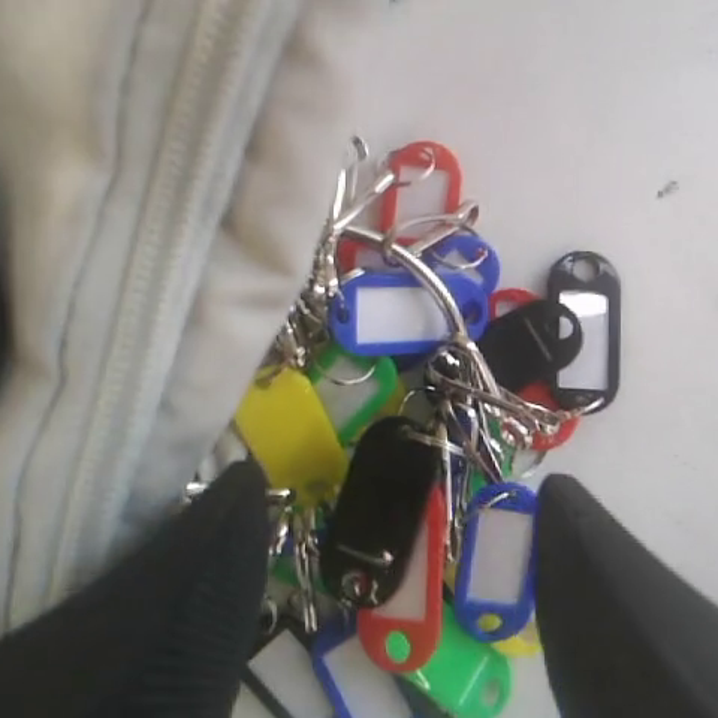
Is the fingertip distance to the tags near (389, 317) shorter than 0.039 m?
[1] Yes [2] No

[2]

